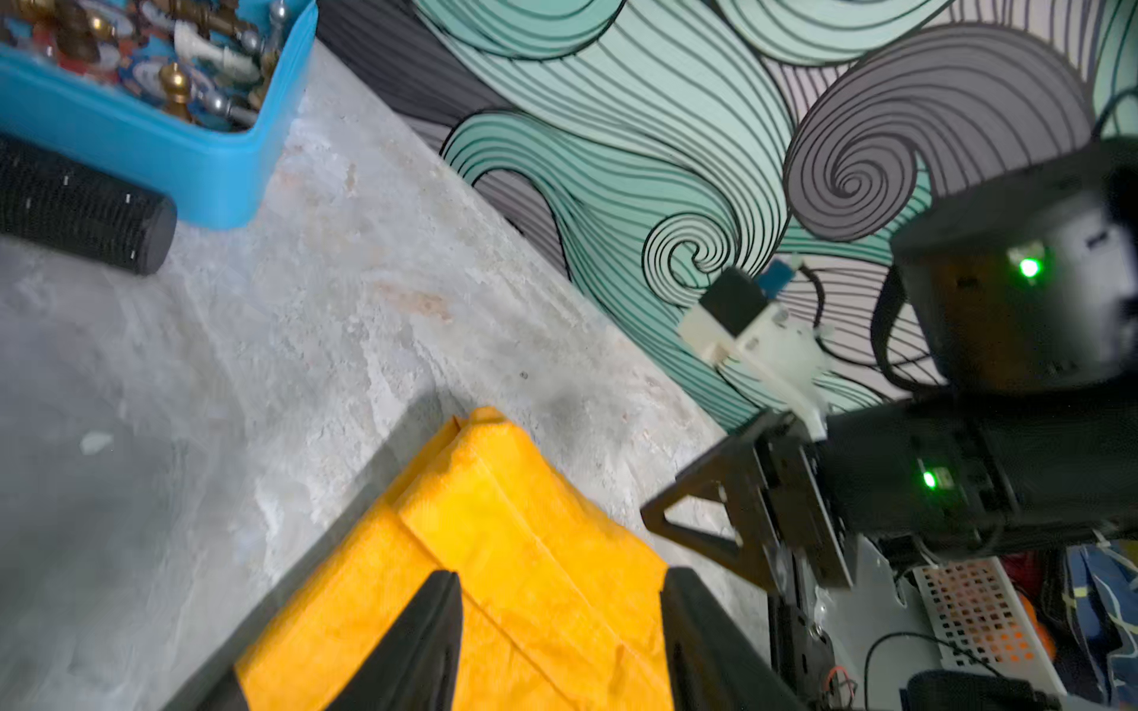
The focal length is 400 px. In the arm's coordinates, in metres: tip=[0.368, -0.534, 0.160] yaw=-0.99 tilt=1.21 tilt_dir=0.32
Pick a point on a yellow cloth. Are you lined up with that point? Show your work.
Yellow cloth: pixel (480, 512)
Going straight down, the gripper lands at: (391, 637)
Offset right in the picture ~ 0.032 m
Offset up in the picture ~ 0.058 m
Picture right, in the arm's axes = (cos(yaw), sin(yaw)) = (cos(-0.99), sin(-0.99)) = (0.549, -0.836)
Picture up, in the arm's axes = (-sin(yaw), cos(yaw)) = (0.836, 0.549)
Move = offset right * picture right + offset up * picture up = 0.032 * (0.549, -0.836) + 0.058 * (0.836, 0.549) = (0.066, 0.005) m
Goal = tip + move = (0.368, -0.534) + (0.066, 0.005) = (0.434, -0.529) m
Length of the move = sqrt(0.066**2 + 0.005**2) = 0.066 m
Lined up (within 0.02 m)? 0.066 >= 0.02, so no
